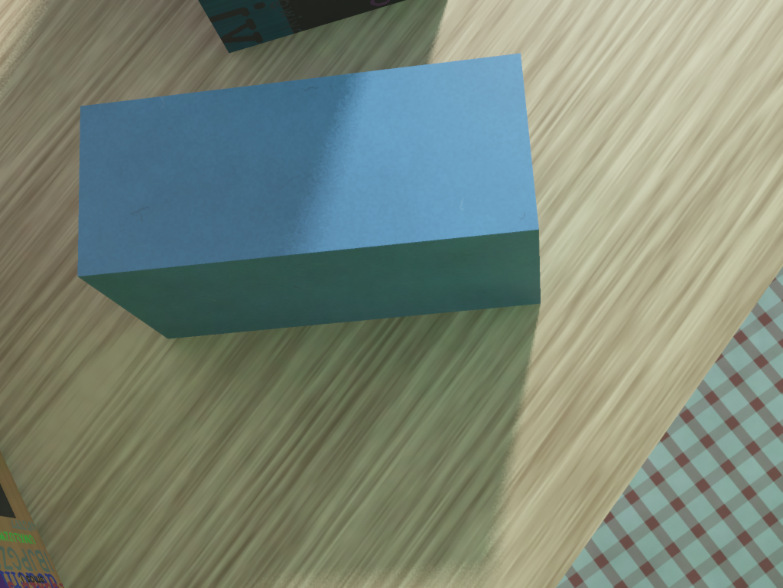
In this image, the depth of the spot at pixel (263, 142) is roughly 227 millimetres.
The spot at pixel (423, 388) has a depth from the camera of 266 millimetres.
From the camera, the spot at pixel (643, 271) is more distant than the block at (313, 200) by 44 millimetres.
